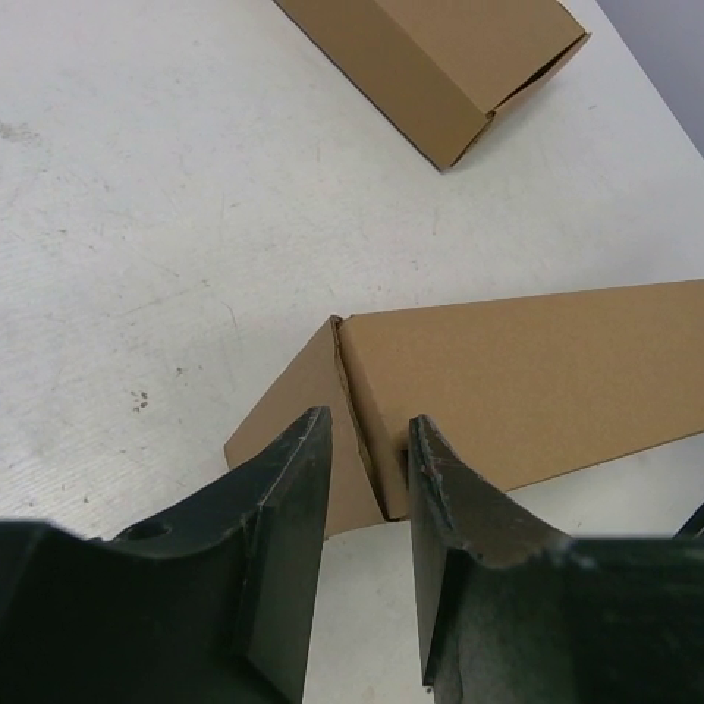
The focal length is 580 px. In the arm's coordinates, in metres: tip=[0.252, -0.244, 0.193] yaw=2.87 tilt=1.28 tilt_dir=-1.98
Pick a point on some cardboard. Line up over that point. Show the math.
Cardboard: pixel (442, 65)
Spot straight below the gripper: (357, 430)
Error right in the image: about 0.099 m
Error up in the image: about 0.296 m
Image right, in the arm's axes = (cos(yaw), sin(yaw)) = (cos(2.87), sin(2.87)) = (-0.963, 0.268)
Image up, in the arm's axes = (-sin(yaw), cos(yaw)) = (-0.268, -0.963)
Move = error right * image right + error up * image up = 0.099 * (-0.963, 0.268) + 0.296 * (-0.268, -0.963) = (-0.175, -0.259) m
Goal = tip + move = (0.252, -0.244) + (-0.175, -0.259) = (0.077, -0.503) m
Distance to move = sqrt((-0.175)^2 + (-0.259)^2) = 0.313 m
Already lined up (within 0.02 m)? 0.313 >= 0.02, so no
